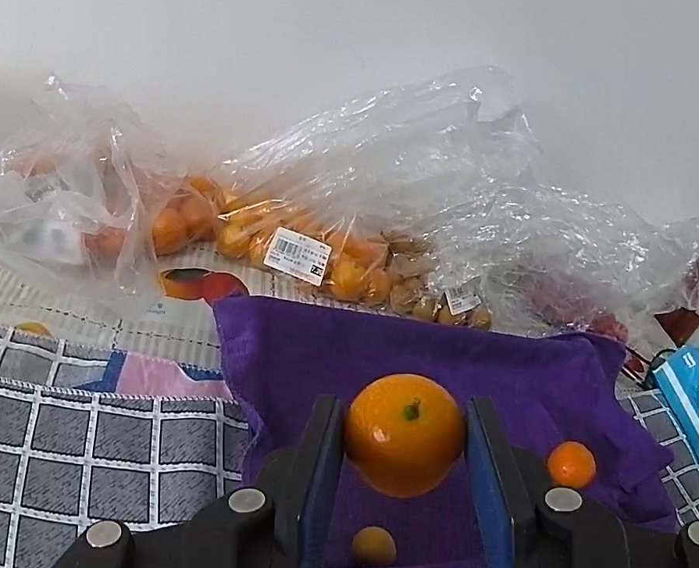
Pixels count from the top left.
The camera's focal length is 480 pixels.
The spot at pixel (51, 480) sits 22.2 centimeters from the camera.
The spot at pixel (529, 406) sits 38.8 centimeters from the camera.
The spot at pixel (37, 33) sits 35.1 centimeters from the camera.
The spot at pixel (558, 301) sits 45.3 centimeters from the camera.
The spot at pixel (383, 33) sits 40.6 centimeters from the camera.
The spot at pixel (450, 444) sits 10.0 centimeters from the camera.
The real-world distance between the spot at pixel (37, 33) and the spot at pixel (383, 33) is approximately 34.7 centimeters.
